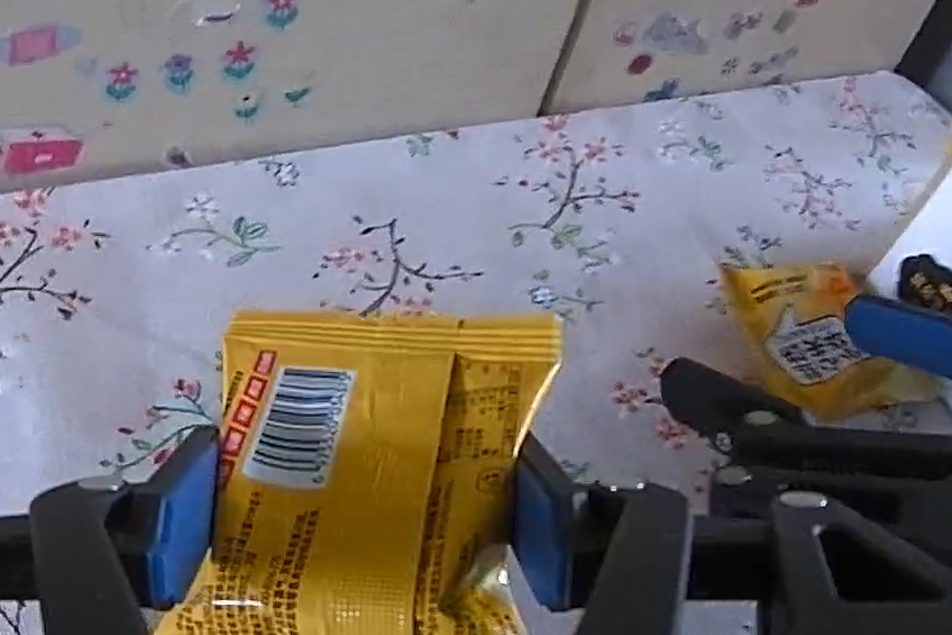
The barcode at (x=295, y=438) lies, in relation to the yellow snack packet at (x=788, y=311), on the left side of it in the image.
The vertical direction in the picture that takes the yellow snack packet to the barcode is down.
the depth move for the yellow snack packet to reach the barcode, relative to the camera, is closer
